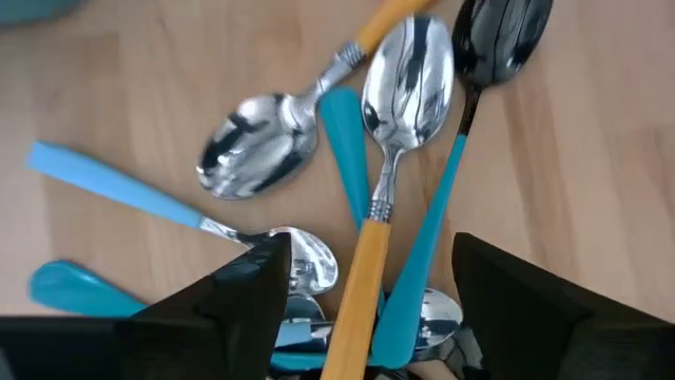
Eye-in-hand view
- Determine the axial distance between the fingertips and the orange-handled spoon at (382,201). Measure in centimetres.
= 5.0
